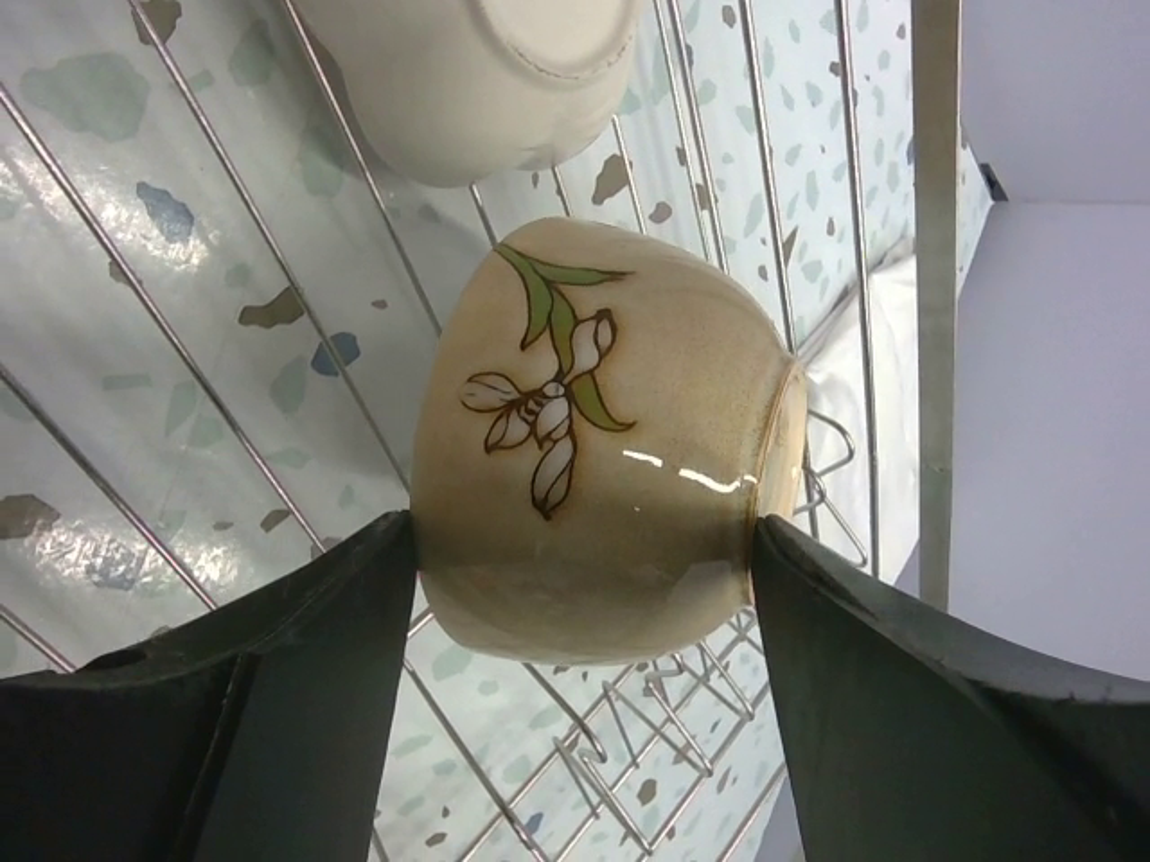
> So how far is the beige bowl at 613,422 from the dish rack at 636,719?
30.3 centimeters
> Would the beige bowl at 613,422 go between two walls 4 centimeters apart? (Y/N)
N
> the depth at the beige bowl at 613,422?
12.5 centimeters
